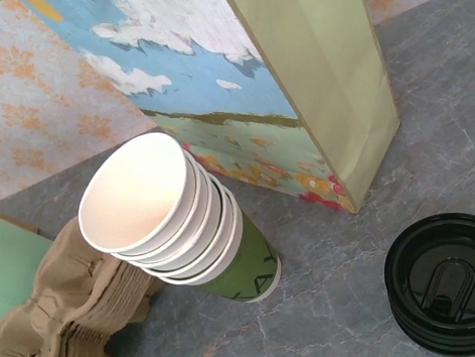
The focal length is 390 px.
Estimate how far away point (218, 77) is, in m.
0.253
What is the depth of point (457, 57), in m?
0.402
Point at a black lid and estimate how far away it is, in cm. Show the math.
Pixel: (457, 274)
Edges: (457, 214), (457, 354)
Span in the image = 354 - 214 = 140 px
Physical span ≈ 9.6 cm
Depth = focal length * physical span / span in the image = 390 * 9.6 / 140 = 26.7 cm
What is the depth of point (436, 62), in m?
0.411
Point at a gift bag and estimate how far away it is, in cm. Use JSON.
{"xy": [272, 85], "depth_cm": 23.3}
